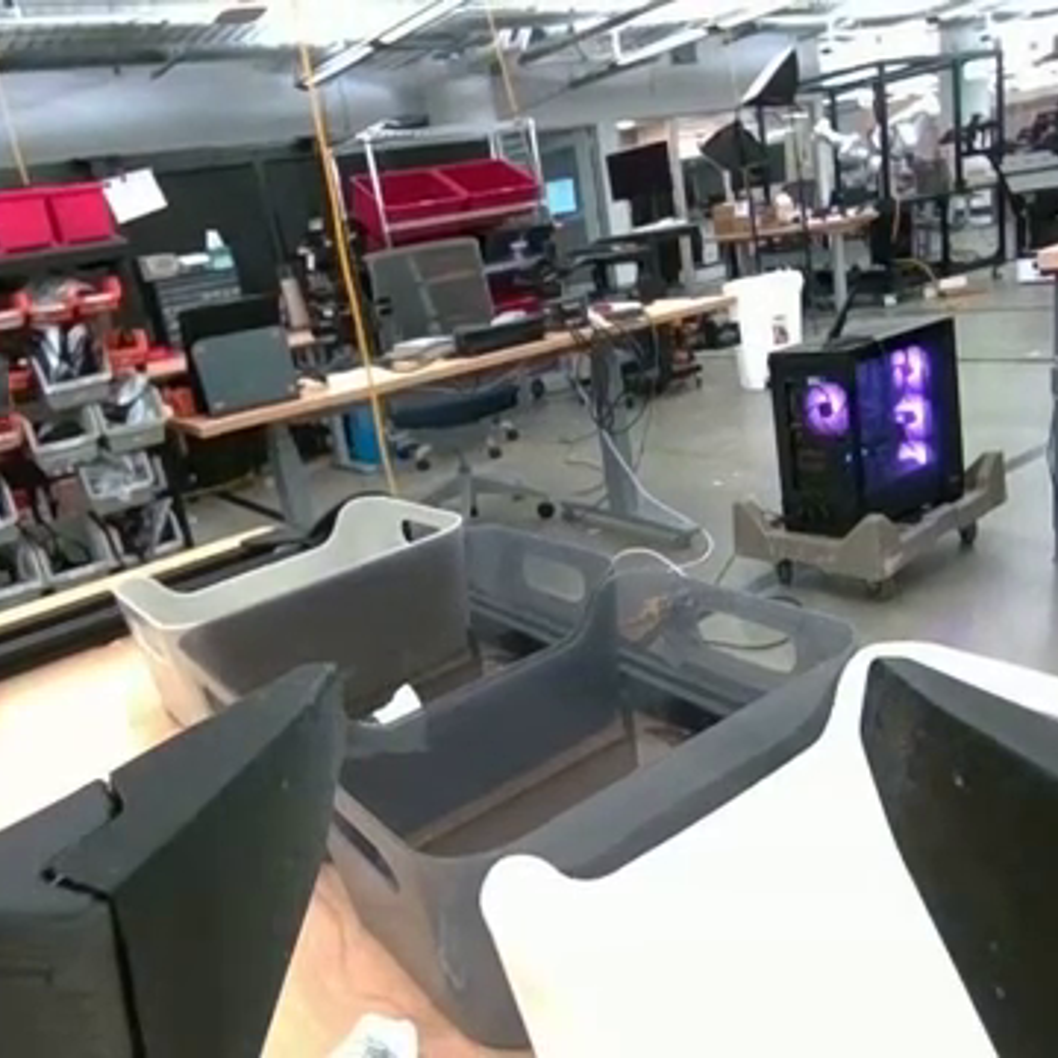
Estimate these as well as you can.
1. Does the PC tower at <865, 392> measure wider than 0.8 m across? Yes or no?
no
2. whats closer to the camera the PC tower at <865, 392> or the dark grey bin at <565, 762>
the dark grey bin
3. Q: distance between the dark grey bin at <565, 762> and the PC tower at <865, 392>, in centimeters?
199.9 cm
